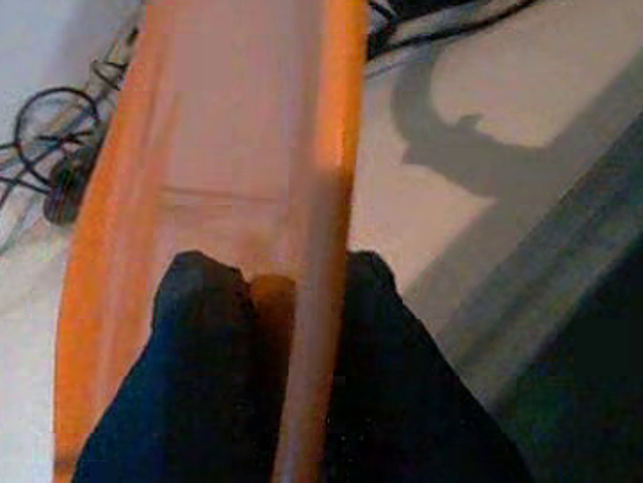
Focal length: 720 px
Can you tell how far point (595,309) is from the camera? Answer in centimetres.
25.0 centimetres

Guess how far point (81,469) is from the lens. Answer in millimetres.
65 millimetres

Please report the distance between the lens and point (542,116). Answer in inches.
13.2 inches

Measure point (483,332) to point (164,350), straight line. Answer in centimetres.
19.9 centimetres

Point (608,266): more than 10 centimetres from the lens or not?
Yes

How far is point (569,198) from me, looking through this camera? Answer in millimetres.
282 millimetres

